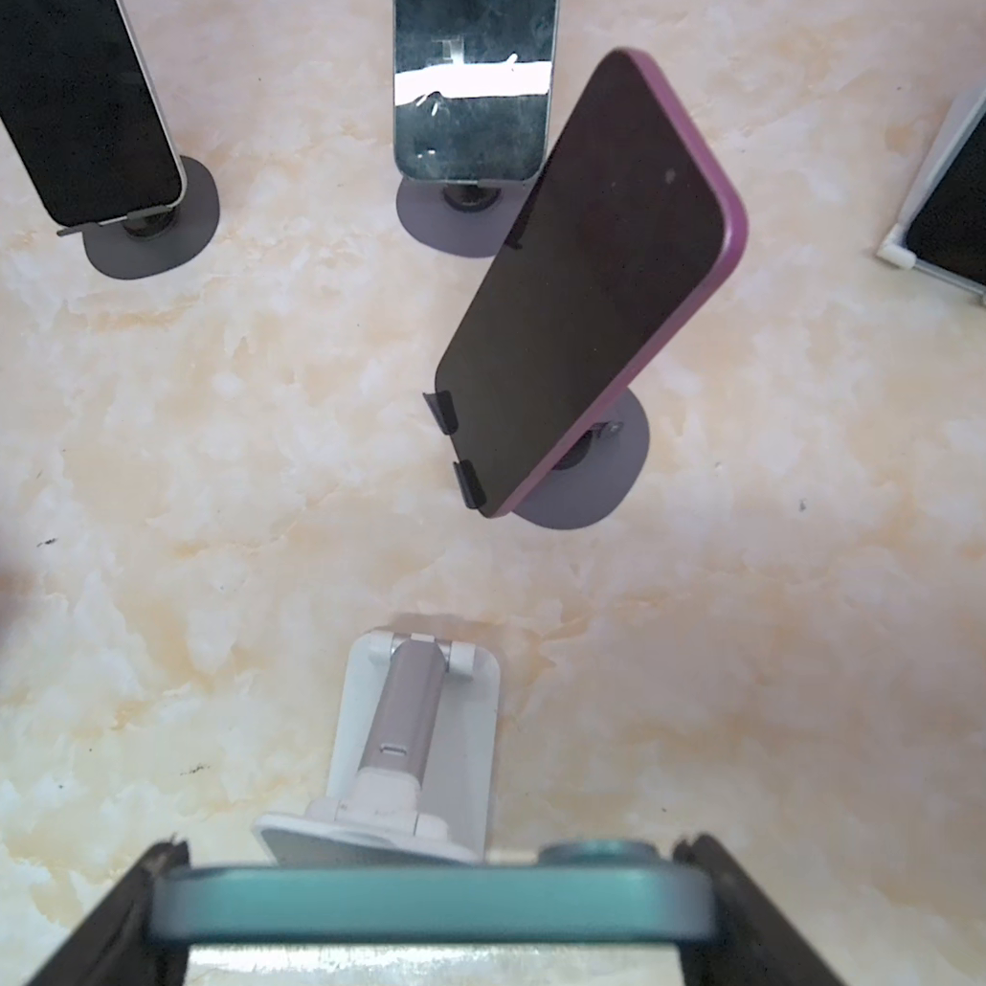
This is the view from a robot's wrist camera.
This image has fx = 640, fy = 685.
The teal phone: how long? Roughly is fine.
7 cm
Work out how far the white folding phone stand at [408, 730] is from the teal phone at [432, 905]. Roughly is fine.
15 cm
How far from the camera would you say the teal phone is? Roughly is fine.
7 cm
